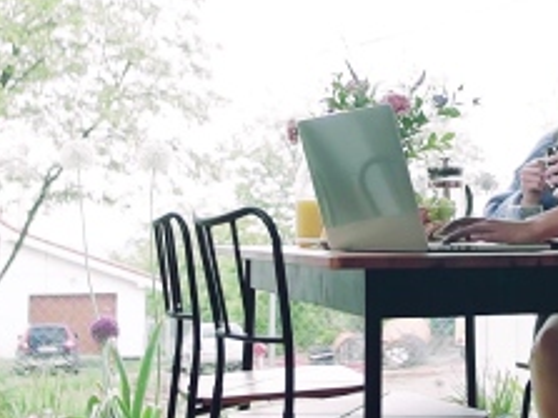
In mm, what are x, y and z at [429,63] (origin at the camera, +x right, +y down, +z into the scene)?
(479, -464, 3462)

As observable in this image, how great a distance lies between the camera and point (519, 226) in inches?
73.8

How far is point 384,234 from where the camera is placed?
1.72m

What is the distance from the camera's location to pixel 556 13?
359 centimetres

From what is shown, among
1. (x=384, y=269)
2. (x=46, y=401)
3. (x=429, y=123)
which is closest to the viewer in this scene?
(x=384, y=269)

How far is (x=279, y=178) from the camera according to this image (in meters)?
3.33

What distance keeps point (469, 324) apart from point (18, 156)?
1347mm

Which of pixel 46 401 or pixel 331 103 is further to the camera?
pixel 46 401

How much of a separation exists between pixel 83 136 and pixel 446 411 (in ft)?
5.27

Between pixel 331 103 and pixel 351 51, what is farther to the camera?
pixel 351 51

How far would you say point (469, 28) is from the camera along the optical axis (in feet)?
11.6

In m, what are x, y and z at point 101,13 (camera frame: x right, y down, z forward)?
(-0.51, -0.57, 3.25)

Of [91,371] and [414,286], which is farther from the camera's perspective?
[91,371]

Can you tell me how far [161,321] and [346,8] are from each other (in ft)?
3.64

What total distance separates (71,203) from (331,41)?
3.02 feet

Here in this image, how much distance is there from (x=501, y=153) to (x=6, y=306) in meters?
1.57

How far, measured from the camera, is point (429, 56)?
11.4 ft

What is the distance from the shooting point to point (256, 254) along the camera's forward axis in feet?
7.57

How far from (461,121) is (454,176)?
1.31 metres

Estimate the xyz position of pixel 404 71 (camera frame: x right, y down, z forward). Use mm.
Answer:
(394, -434, 3427)

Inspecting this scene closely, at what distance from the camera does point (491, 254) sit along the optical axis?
1.65 metres

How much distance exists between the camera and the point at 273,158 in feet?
10.9

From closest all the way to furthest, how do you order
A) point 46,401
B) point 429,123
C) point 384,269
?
point 384,269 → point 429,123 → point 46,401
